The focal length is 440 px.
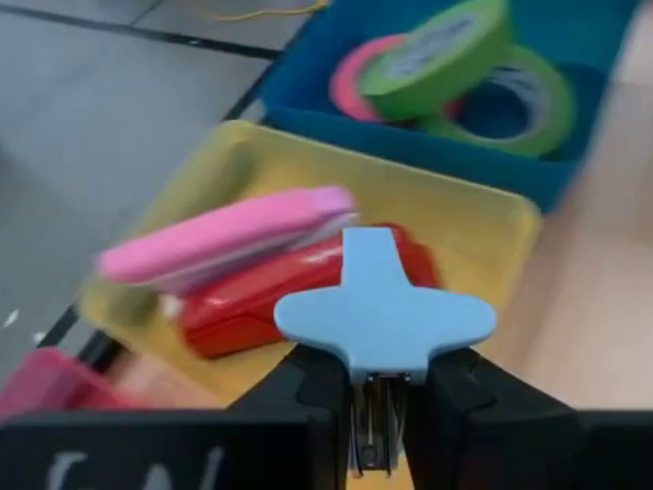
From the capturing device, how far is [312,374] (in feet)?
0.22

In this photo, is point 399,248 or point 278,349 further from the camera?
point 278,349

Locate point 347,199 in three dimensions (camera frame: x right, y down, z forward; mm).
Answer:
(15, -33, 319)

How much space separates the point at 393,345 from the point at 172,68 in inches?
96.12

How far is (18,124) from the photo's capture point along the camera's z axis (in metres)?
2.28

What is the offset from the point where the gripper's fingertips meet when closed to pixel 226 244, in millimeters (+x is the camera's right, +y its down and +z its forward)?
(-78, -21, 185)

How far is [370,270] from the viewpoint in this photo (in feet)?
0.29

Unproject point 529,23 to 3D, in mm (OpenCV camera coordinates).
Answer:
(173, -188, 371)

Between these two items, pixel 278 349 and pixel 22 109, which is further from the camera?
pixel 22 109

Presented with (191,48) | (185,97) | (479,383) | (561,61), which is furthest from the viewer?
(191,48)

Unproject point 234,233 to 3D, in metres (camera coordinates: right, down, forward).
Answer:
(-0.061, -0.008, 0.293)

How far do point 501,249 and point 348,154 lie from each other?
0.12 meters

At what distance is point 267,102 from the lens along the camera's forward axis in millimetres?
357

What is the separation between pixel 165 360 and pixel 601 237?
12.03 inches

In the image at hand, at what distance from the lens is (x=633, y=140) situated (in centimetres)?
33.0

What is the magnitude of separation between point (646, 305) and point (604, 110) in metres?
0.17

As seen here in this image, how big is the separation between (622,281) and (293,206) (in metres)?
0.22

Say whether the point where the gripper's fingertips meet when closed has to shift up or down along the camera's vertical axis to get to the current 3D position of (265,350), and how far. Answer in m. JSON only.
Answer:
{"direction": "down", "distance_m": 0.055}

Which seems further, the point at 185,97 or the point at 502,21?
the point at 185,97

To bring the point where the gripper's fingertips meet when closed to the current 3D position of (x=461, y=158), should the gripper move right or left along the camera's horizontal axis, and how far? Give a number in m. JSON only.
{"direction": "right", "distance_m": 0.078}

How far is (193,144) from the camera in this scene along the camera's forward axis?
1855 mm

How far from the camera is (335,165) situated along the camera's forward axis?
0.33m

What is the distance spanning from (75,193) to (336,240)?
1.94 meters

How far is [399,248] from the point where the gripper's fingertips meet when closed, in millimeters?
161

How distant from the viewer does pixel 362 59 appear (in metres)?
0.41

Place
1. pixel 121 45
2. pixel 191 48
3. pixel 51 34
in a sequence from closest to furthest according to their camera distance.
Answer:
pixel 191 48 < pixel 121 45 < pixel 51 34

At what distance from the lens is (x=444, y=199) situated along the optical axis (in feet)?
0.96
